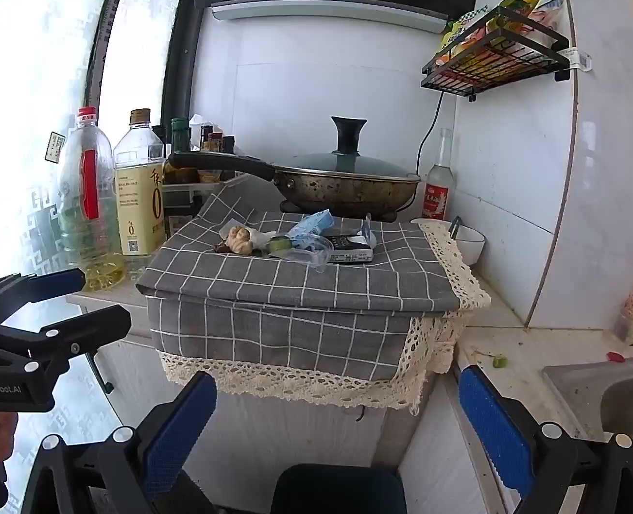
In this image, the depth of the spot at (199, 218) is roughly 45.1 cm.
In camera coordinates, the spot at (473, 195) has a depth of 57.1 cm.
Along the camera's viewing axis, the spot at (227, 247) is 36.0 cm out.
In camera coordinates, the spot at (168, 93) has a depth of 66.3 cm.
